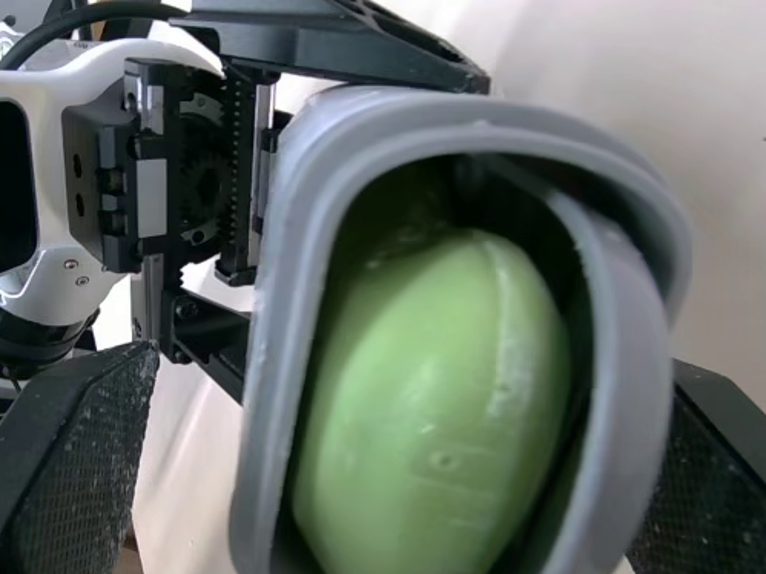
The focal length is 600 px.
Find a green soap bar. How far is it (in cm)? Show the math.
Position in the image: (433, 402)
Edge pixels: (305, 403), (552, 453)
Apparent span = √((552 − 305)² + (453 − 403)²) = 252 px
Actual span ≈ 2.3 cm
Distance = focal length × actual span / apparent span = 600 × 2.3 / 252 = 5.5 cm
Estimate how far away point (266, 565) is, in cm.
6.0
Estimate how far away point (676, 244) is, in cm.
5.9
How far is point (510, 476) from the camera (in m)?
0.052
